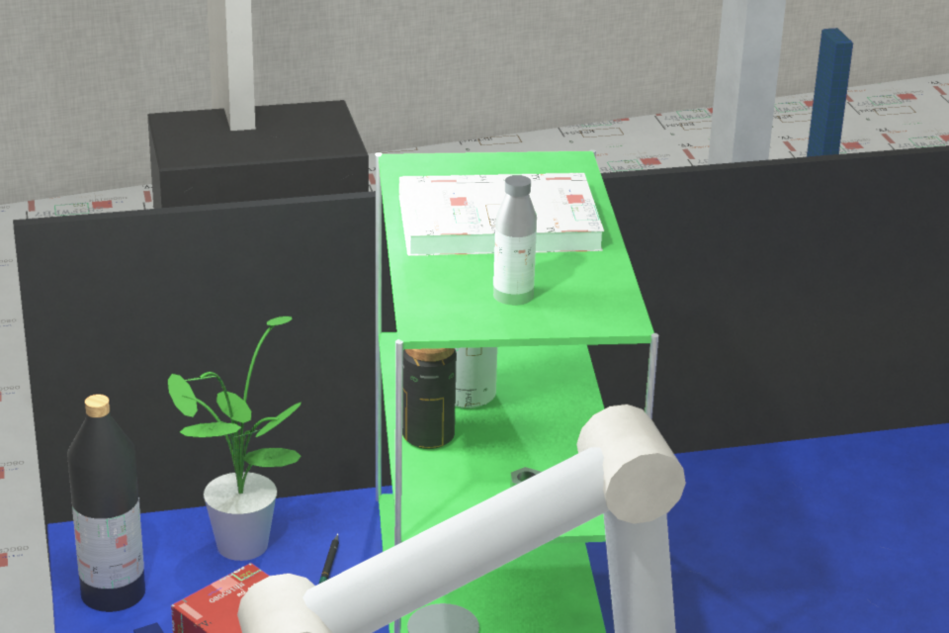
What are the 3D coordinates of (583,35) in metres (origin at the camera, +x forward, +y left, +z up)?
(5.828, -0.329, 0.847)

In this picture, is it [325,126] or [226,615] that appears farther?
[325,126]

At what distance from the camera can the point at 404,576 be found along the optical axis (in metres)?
1.998

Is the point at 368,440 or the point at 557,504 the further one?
the point at 368,440

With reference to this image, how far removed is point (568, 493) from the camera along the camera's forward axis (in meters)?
2.047

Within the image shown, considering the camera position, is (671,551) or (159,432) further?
(159,432)

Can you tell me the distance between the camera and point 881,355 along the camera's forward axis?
11.083 ft

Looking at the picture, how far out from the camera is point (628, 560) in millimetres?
2131

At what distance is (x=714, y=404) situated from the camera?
334.7 cm

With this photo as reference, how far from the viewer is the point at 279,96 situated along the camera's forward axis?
5.558 metres

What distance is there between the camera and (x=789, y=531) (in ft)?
9.269

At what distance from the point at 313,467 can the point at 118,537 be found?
68.5cm

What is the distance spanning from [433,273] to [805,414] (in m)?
1.288

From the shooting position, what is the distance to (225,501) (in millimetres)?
2698

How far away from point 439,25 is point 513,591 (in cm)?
321.3

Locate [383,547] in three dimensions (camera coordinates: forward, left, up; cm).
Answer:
(275.1, 13.0, -32.8)

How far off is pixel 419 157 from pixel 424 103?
3188 millimetres
